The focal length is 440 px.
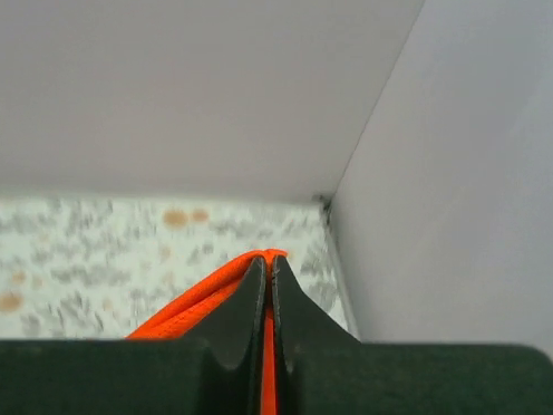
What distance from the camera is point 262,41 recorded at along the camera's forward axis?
1.846 feet

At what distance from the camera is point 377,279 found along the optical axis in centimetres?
64.0

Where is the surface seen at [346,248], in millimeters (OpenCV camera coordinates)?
(119, 69, 748)

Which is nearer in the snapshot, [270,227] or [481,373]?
[481,373]

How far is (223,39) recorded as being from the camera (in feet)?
1.818

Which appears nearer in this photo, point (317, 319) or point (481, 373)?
point (481, 373)

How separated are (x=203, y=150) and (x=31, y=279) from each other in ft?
1.001

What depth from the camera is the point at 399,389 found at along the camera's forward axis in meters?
0.032

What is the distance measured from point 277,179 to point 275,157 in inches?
1.96

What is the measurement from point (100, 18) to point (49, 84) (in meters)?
0.122

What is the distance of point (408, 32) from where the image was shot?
22.95 inches

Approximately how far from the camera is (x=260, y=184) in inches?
30.30

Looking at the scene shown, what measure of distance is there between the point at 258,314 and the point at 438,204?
458 mm

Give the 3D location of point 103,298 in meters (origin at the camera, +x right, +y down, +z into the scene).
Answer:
(-0.236, 0.124, 0.593)

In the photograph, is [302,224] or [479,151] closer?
[479,151]

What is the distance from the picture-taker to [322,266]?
0.709m

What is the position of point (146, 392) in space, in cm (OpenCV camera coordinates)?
(-0.9, 1.3, 3.1)

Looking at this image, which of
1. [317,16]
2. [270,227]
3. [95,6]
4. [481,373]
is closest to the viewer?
[481,373]

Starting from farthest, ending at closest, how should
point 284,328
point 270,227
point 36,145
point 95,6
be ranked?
point 270,227 > point 36,145 > point 95,6 > point 284,328

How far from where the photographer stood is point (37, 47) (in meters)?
0.527

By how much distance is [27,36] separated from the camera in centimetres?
51.5

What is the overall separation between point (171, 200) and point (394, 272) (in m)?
0.375
